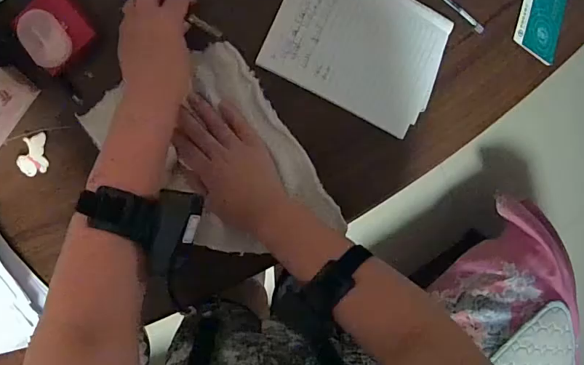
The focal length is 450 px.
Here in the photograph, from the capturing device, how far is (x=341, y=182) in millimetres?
538

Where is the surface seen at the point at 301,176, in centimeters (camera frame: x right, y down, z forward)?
(1.1, -0.6, 51.5)

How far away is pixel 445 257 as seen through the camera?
1.487 meters

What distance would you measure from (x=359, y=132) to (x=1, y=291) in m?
0.478

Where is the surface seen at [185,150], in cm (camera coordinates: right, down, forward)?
(-11.4, -3.4, 47.0)

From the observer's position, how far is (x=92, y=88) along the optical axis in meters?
0.457

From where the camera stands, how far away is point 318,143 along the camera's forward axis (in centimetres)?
51.7

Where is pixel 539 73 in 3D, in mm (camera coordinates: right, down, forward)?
(364, -131, 557)

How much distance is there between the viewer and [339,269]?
43.6 cm

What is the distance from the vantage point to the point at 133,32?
1.274ft

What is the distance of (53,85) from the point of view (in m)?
0.445

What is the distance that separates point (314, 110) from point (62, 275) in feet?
1.052

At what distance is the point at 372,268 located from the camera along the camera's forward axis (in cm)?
43.0

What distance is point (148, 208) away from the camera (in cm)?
35.4
